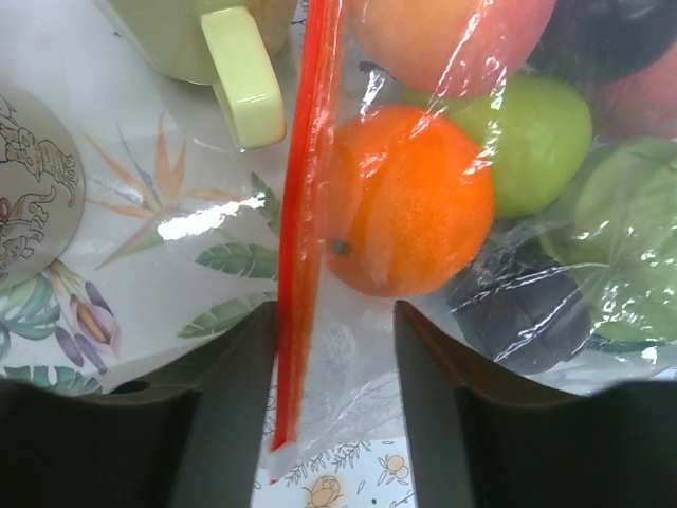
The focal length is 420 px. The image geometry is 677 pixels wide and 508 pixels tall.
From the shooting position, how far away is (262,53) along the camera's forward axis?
117 millimetres

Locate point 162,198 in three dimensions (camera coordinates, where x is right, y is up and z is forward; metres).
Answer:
(-0.089, 0.030, 0.208)

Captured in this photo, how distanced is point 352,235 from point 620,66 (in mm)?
131

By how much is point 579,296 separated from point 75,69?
0.835 feet

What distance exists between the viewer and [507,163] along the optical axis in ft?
0.55

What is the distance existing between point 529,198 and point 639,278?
56mm

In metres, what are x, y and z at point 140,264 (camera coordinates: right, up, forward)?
(-0.100, -0.003, 0.208)

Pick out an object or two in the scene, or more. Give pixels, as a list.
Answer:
- zip-top bag (481, 249)

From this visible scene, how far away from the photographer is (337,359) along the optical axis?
0.754 feet

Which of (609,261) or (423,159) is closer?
(423,159)

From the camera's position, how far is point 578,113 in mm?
172

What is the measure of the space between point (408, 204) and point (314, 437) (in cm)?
15.2

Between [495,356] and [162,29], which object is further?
[495,356]

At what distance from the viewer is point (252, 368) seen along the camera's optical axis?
0.347 ft

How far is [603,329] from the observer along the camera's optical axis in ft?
0.59

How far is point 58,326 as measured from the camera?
0.20 metres

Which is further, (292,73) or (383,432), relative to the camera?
(383,432)

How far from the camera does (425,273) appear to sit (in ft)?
0.53
